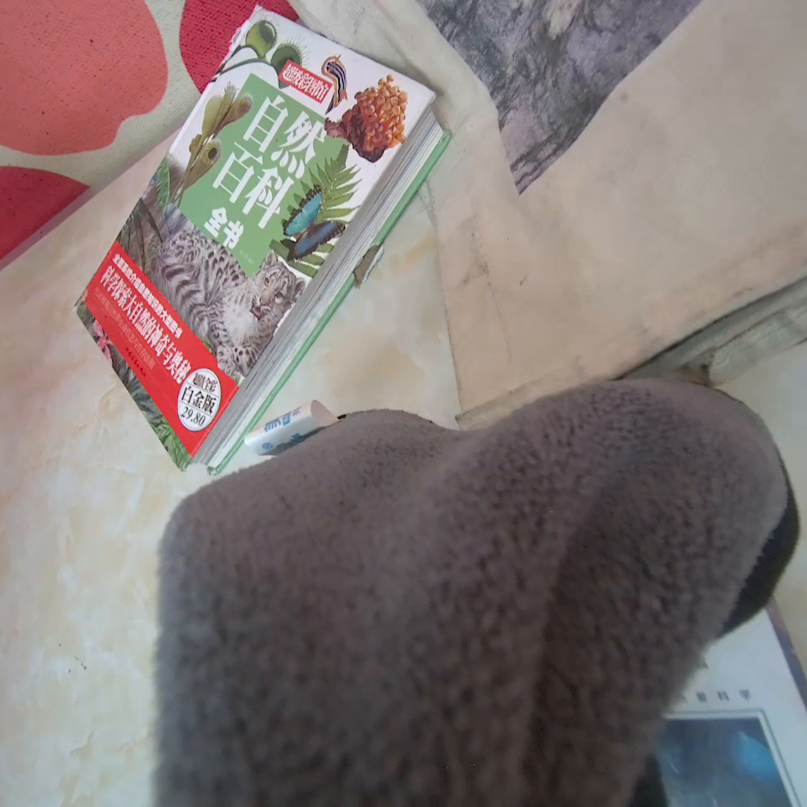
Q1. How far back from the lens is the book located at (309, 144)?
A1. ~27.6 cm.

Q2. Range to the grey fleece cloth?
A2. ~4.8 cm.

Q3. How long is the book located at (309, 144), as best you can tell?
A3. ~24.9 cm.

